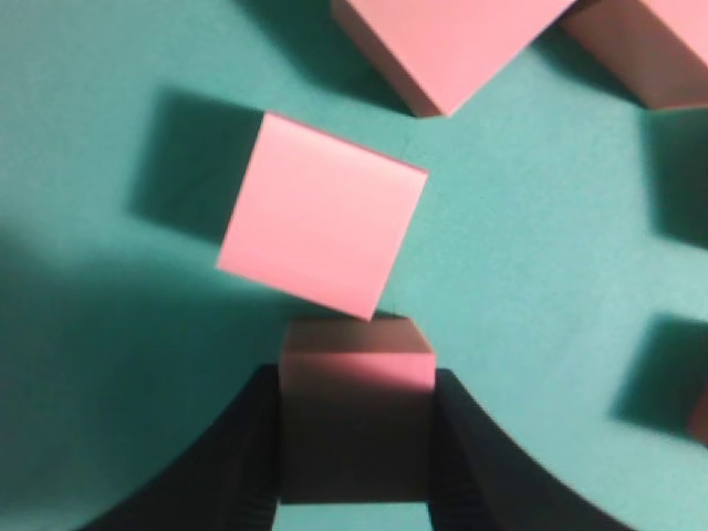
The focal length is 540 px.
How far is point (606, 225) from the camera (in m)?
0.130
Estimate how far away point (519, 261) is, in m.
0.131
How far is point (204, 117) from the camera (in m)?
0.122
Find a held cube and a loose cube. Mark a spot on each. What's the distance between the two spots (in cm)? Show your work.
Held cube: at (354, 409), depth ~ 10.3 cm
Loose cube: at (322, 214), depth ~ 9.7 cm
Gap in the image plane ~ 3.7 cm
Depth gap = 10.3 - 9.7 = 0.6 cm
Distance = sqrt(gap in the image plane**2 + depth gap**2) = sqrt(3.7**2 + 0.6**2) = 3.7 cm
